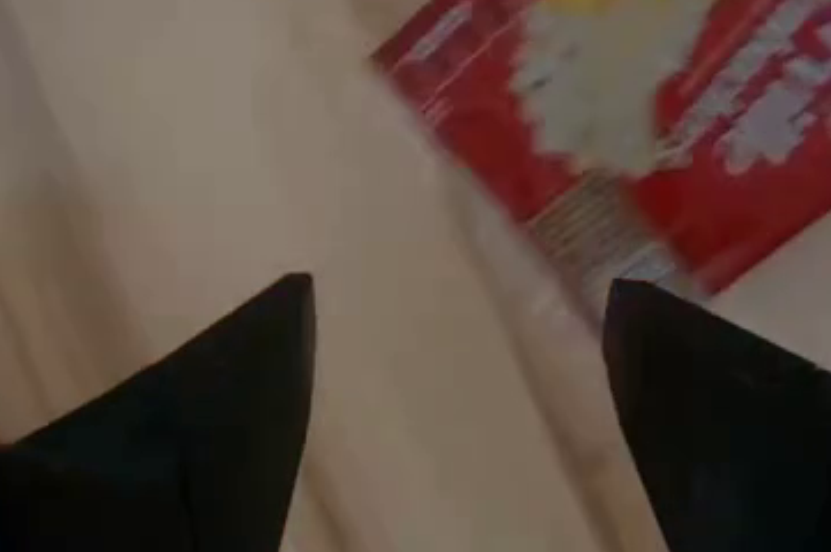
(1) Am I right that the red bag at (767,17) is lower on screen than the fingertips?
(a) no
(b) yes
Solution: (a)
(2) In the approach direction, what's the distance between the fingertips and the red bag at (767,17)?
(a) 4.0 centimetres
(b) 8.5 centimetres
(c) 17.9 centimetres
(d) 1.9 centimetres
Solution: (b)
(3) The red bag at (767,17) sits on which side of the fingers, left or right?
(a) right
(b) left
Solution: (a)
